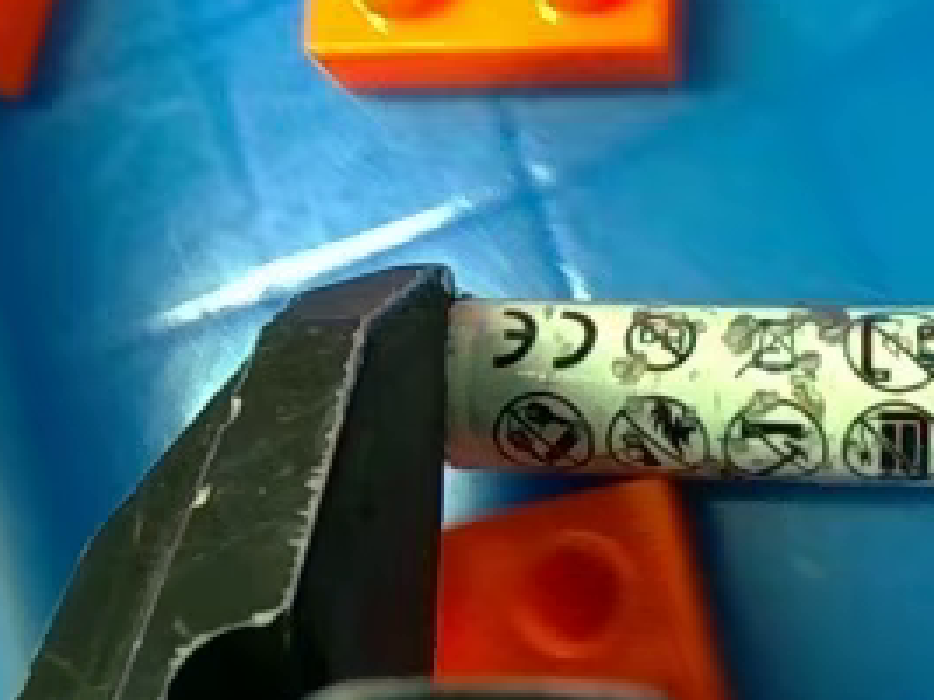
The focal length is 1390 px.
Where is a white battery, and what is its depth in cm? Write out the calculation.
Location: (753, 393)
Opposite edges: (759, 478), (761, 307)
Size in the image = sqrt((761 - 759)^2 + (478 - 307)^2) = 171 px
Actual size: about 1.4 cm
Depth = focal length * actual size / size in the image = 1390 * 1.4 / 171 = 11.4 cm
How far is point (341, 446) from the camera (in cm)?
7.6
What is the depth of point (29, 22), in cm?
12.9
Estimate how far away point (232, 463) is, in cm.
7.4
